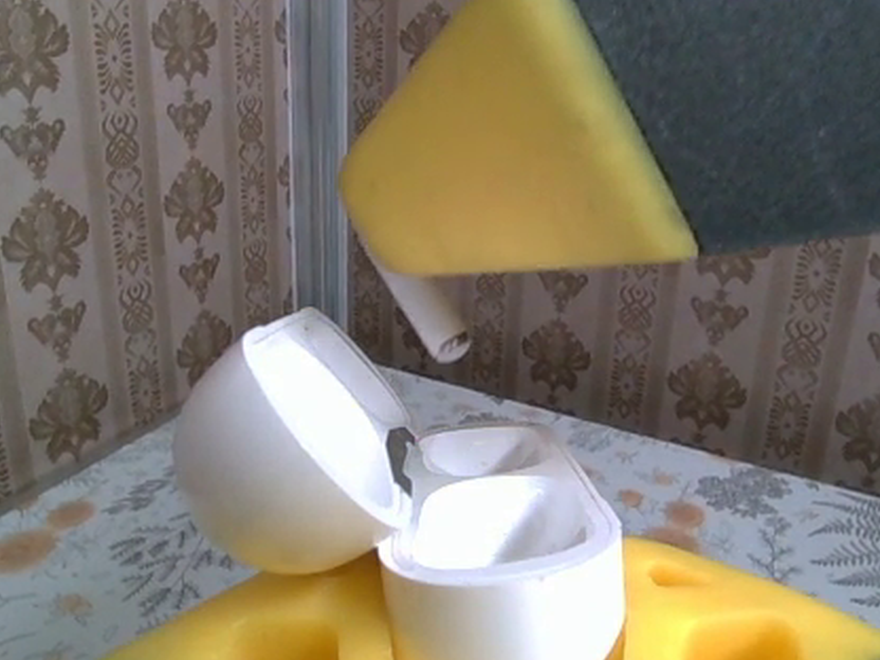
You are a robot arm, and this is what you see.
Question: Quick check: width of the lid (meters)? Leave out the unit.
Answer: 0.020

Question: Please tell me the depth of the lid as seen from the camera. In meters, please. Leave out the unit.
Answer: 0.061

